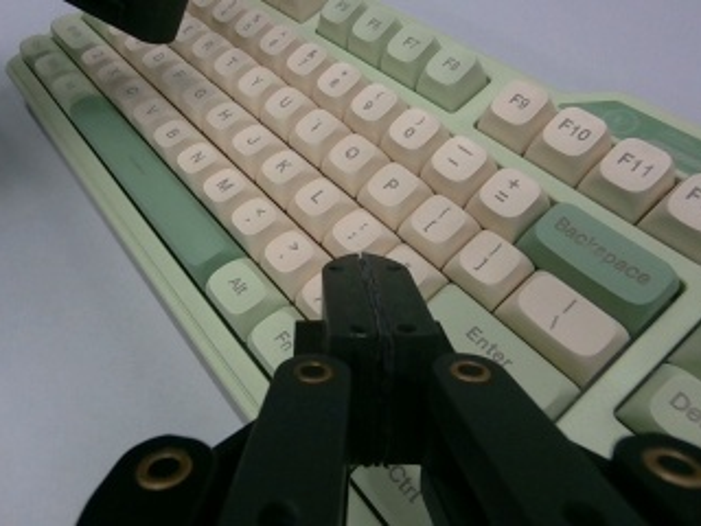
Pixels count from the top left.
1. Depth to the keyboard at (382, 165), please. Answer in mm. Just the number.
155
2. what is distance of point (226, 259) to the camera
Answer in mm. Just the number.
147
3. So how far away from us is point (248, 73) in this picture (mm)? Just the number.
186
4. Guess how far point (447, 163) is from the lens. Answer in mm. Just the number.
146
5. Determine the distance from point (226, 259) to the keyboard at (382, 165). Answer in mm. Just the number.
58
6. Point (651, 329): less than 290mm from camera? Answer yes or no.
Yes.
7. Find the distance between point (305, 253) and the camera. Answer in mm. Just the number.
142
